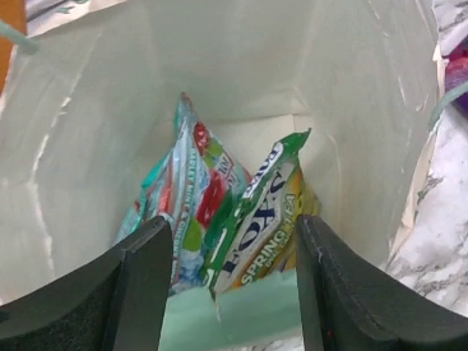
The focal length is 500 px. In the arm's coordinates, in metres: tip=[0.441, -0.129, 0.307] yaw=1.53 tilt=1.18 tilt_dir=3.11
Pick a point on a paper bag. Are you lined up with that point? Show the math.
Paper bag: pixel (267, 15)
Spot straight below the gripper: (253, 276)
Gap right in the picture ≈ 0.011 m
Gap up in the picture ≈ 0.151 m
Picture right, in the arm's axes = (cos(yaw), sin(yaw)) = (cos(1.53), sin(1.53)) = (0.041, 0.999)
Picture up, in the arm's axes = (-sin(yaw), cos(yaw)) = (-0.999, 0.041)
Move = gap right × picture right + gap up × picture up = 0.011 × (0.041, 0.999) + 0.151 × (-0.999, 0.041) = (-0.150, 0.017) m
Target = tip + move = (0.441, -0.129) + (-0.150, 0.017) = (0.291, -0.112) m
Distance to move = √((-0.150)² + 0.017²) = 0.151 m
Lined up (within 0.02 m)? 0.151 ≥ 0.02, so no
